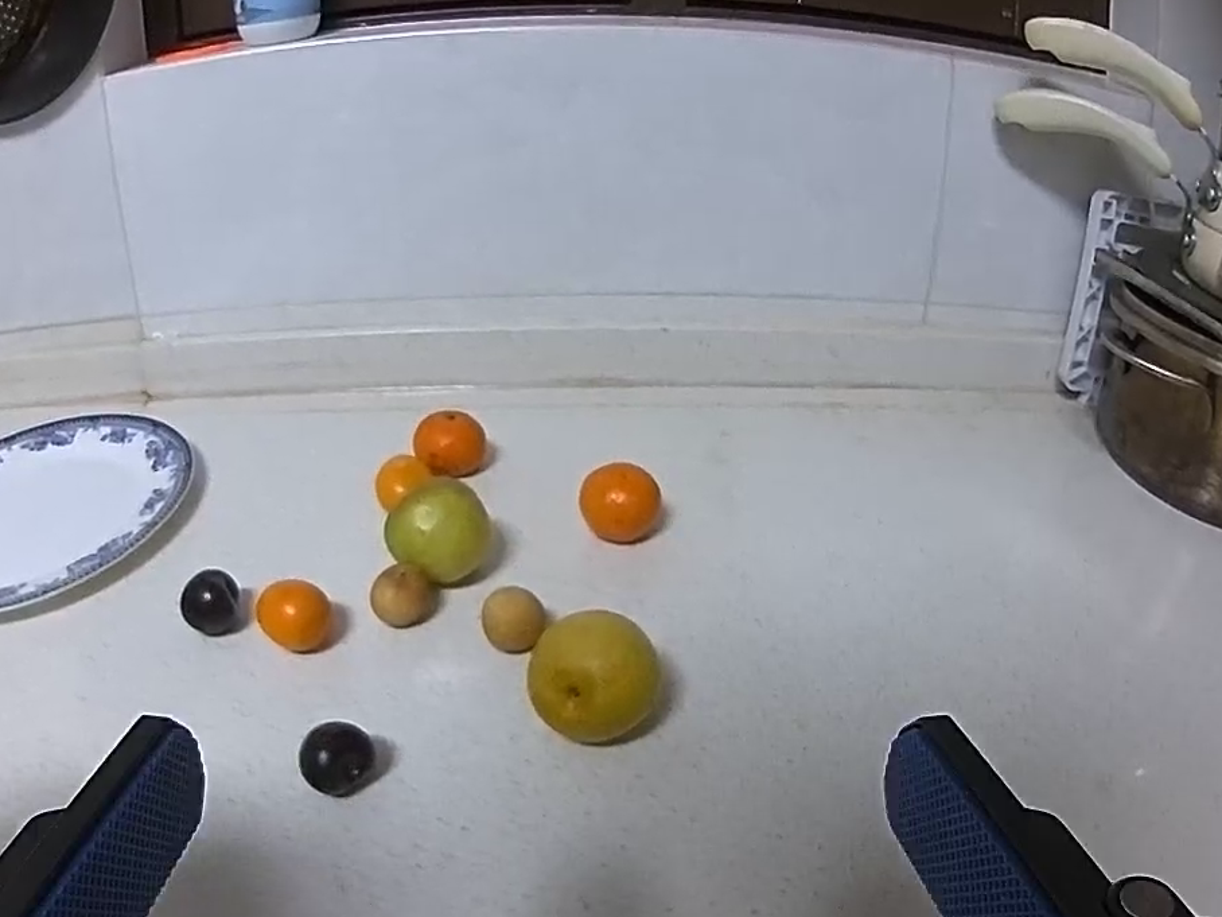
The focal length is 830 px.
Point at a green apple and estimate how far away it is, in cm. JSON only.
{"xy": [439, 532], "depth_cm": 36.8}
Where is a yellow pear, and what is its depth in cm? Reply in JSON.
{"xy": [590, 675], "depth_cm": 28.5}
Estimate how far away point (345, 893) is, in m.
0.24
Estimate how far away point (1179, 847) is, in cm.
22.7
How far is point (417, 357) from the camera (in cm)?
56.9
